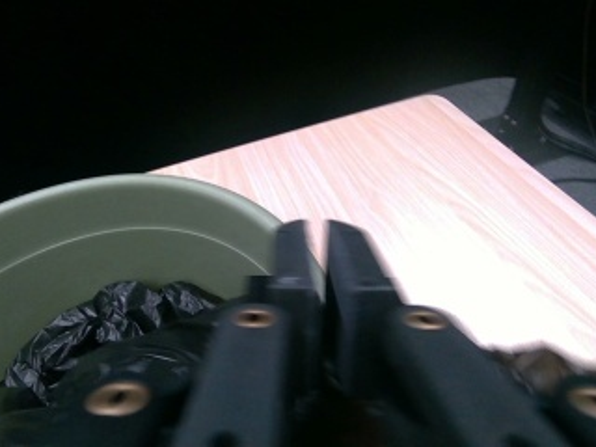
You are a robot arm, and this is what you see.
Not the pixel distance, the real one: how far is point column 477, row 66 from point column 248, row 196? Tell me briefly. Approximately 123.3 cm.
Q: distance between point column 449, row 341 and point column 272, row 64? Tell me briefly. I'd say 115.7 cm.
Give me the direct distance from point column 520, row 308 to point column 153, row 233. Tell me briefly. 30.7 cm
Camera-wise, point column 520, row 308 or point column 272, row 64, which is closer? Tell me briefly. Point column 520, row 308, by the look of it.
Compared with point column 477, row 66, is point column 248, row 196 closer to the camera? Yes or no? Yes.
